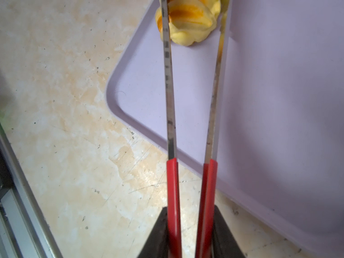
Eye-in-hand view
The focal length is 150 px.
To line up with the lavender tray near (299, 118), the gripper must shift right.
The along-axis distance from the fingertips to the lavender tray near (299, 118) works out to 6.5 centimeters.
